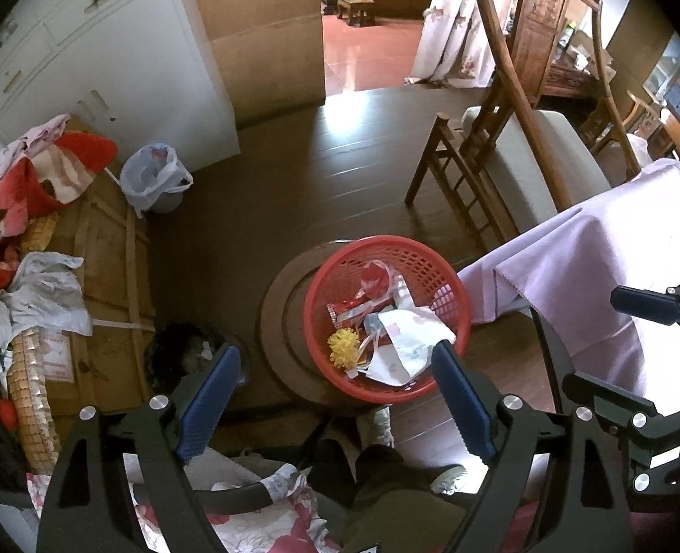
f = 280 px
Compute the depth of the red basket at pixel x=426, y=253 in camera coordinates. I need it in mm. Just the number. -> 350
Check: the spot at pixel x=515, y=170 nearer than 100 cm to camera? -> yes
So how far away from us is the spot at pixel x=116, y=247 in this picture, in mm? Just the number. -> 698
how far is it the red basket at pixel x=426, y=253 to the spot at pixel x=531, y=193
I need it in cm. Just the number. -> 34.6
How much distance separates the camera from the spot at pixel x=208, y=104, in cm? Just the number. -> 78.2
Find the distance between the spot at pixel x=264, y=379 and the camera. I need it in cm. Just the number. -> 82.2
